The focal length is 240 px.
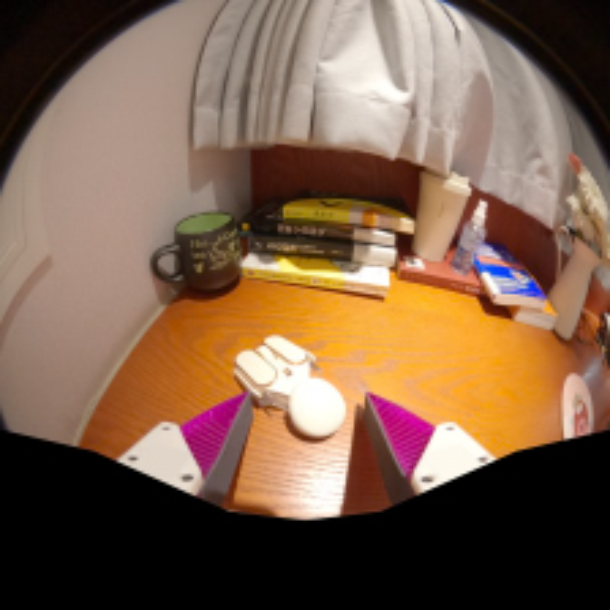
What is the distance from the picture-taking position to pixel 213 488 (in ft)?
0.223

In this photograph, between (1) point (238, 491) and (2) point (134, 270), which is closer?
(1) point (238, 491)

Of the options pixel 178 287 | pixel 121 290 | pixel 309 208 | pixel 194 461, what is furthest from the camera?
pixel 309 208

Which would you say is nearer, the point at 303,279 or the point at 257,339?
the point at 257,339

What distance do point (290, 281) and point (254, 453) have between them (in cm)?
23.0

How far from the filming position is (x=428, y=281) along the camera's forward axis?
0.350 meters

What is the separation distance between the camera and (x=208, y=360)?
0.757 feet

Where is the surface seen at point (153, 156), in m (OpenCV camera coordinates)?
(-0.183, -0.178, 0.198)

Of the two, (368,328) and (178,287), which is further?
(178,287)

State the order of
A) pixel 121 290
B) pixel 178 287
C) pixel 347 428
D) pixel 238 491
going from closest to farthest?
pixel 238 491 < pixel 347 428 < pixel 121 290 < pixel 178 287

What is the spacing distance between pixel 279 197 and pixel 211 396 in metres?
0.419

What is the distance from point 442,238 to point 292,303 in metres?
0.270

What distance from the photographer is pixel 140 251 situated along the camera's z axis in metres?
0.230

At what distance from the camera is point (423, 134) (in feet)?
0.676

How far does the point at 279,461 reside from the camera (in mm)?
157

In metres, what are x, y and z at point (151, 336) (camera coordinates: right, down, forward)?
(-0.192, 0.040, 0.250)

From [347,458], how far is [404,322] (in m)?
0.187

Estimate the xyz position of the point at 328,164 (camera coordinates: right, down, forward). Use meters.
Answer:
(0.045, -0.278, 0.415)

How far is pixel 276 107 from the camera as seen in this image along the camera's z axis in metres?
0.205

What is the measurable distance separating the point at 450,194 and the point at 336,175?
23.3 cm

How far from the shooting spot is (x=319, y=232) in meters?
0.335

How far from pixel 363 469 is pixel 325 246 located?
11.05 inches

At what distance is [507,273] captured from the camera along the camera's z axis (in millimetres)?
314
